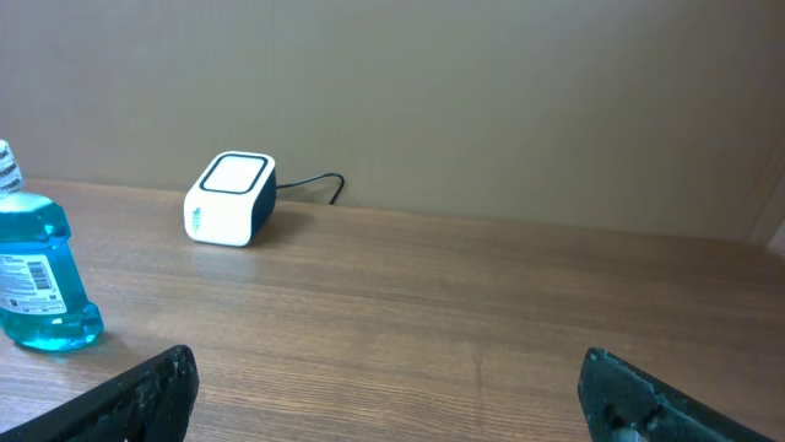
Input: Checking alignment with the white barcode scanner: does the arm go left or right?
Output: left
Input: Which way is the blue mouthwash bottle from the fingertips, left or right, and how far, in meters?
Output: 0.276 to the left
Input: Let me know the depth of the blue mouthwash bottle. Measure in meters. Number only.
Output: 0.320
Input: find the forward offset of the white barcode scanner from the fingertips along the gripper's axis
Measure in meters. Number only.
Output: 0.387
